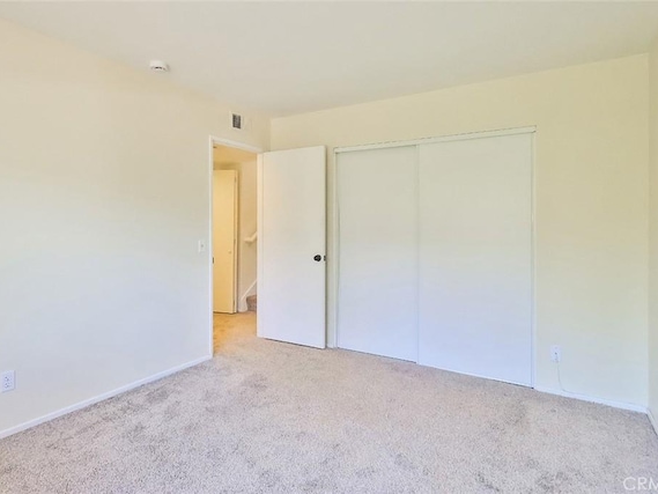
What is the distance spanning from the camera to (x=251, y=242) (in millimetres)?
5379

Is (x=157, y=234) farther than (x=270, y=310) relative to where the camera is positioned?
No

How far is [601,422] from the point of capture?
2373mm

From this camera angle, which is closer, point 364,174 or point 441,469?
point 441,469

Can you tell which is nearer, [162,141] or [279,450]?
[279,450]

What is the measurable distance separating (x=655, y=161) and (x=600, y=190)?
0.32m

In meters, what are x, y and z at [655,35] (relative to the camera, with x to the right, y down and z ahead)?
(1.90, -1.23, 2.27)

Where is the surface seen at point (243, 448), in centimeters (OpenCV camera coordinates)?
(-46, 108, 203)

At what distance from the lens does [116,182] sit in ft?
8.65

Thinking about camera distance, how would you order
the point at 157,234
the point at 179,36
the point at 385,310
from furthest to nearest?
the point at 385,310 → the point at 157,234 → the point at 179,36

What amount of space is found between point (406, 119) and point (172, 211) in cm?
212

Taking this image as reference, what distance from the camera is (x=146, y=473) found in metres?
1.81

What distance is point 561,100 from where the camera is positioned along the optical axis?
2.74 m

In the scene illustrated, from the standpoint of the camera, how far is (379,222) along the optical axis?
357 centimetres

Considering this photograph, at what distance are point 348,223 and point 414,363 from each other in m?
1.42

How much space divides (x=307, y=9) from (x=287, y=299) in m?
2.63

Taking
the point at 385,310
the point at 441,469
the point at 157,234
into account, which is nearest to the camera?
the point at 441,469

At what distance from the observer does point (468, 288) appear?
3.13m

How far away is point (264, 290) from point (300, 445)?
6.93 feet

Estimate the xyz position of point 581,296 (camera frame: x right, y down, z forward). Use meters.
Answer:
(1.75, 0.35, 2.70)

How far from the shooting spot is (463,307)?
10.4ft

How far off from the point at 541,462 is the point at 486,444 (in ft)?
0.86

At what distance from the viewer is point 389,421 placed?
234 cm
